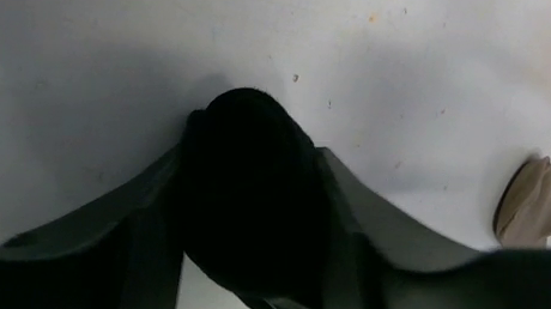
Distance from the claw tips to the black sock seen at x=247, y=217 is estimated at 2.7 cm.
